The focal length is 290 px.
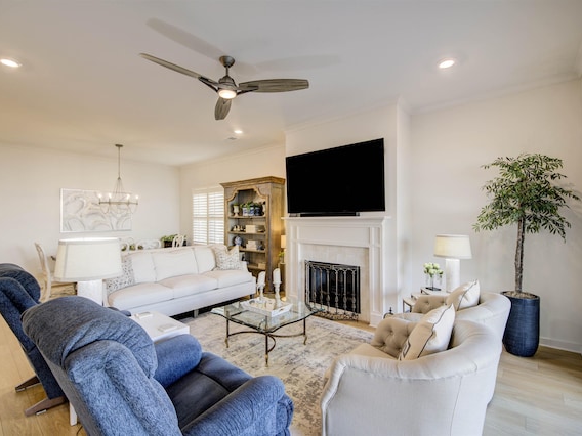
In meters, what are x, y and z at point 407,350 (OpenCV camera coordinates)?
(0.66, 0.76, 1.64)

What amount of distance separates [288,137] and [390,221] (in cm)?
212

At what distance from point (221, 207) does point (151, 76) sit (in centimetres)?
393

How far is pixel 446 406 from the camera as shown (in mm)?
1288

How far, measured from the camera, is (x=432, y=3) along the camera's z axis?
1955 millimetres

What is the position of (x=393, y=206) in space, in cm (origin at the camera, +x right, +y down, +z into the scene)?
(130, -15, 361)

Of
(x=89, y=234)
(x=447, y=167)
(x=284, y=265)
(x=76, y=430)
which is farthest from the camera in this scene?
(x=89, y=234)

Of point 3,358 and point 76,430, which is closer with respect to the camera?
point 76,430

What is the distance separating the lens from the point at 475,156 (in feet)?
11.4

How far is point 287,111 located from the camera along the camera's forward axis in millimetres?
3873

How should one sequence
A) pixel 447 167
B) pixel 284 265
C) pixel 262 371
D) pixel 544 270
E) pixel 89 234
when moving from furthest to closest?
pixel 89 234 > pixel 284 265 > pixel 447 167 > pixel 544 270 > pixel 262 371

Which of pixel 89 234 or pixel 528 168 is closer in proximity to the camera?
pixel 528 168

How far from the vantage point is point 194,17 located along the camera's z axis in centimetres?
207

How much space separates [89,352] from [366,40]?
2.69 meters

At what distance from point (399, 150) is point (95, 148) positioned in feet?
19.1

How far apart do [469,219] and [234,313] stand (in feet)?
9.92

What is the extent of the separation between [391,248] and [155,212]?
6.18m

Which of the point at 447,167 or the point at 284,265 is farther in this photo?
the point at 284,265

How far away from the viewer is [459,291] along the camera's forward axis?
230 cm

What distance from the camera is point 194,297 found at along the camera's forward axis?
403cm

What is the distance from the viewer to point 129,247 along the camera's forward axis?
253 inches

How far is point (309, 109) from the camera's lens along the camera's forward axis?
3.81m

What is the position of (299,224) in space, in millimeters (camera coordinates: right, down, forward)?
(131, 106, 4493)
